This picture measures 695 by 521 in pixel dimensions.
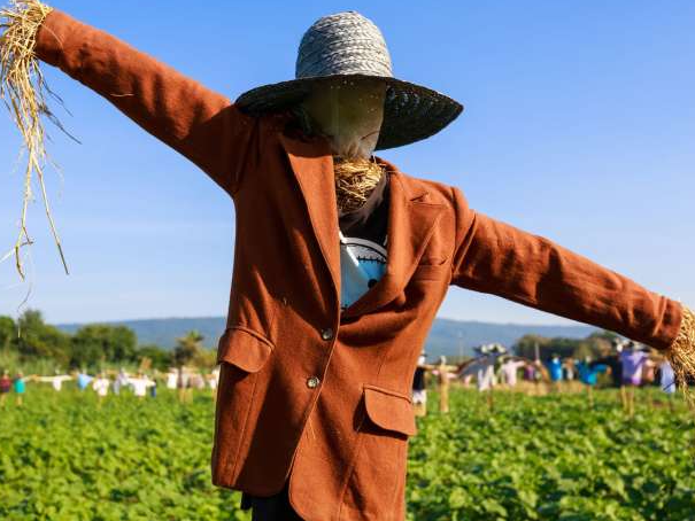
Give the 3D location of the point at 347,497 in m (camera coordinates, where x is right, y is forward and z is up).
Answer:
(0.00, 2.02, -0.53)

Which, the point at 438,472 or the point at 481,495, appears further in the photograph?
the point at 438,472

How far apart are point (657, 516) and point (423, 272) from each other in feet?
13.2

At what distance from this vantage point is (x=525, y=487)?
5936mm

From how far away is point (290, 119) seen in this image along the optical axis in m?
2.29

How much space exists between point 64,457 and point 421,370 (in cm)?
854

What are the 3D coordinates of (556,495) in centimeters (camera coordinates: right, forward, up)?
(133, 576, -149)

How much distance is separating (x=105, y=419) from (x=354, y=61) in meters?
14.2

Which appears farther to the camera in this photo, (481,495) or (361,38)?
(481,495)

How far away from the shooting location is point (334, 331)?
201cm

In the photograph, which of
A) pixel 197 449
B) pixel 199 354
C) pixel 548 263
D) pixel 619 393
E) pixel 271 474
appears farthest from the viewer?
pixel 199 354

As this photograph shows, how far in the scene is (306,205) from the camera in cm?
204

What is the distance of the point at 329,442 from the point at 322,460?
4 centimetres

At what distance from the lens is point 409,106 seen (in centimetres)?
242

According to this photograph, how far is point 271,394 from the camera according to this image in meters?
2.01

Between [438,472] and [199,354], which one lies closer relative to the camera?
[438,472]

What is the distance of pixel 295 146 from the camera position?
212 cm

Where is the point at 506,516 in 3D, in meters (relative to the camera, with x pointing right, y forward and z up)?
(0.98, 5.57, -1.58)

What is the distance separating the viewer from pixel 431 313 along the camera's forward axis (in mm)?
2267

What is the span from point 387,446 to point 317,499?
0.21 meters

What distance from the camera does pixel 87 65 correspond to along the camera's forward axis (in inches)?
83.8

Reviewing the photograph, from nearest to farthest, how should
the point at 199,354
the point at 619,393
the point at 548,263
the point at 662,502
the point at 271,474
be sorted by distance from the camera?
the point at 271,474 < the point at 548,263 < the point at 662,502 < the point at 619,393 < the point at 199,354

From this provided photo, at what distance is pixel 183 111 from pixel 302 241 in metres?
0.44
